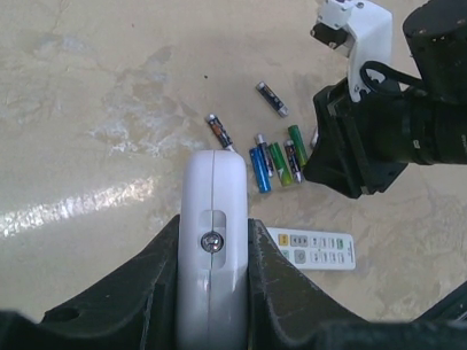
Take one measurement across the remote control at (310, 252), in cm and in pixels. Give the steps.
Actual span ≈ 3.5 cm
Edge pixels: (309, 268), (312, 231)
Span in pixels = √((312 − 309)² + (268 − 231)²) = 37 px
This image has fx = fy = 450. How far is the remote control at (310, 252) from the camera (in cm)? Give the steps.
Distance from the camera = focal length × actual span ÷ span in pixels = 450 × 3.5 ÷ 37 = 42.6 cm
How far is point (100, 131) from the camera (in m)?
0.35
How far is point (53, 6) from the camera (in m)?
0.36
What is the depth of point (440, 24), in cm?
26.3
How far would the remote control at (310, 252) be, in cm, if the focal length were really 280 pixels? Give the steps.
Distance from the camera = focal length × actual span ÷ span in pixels = 280 × 3.5 ÷ 37 = 26.5 cm
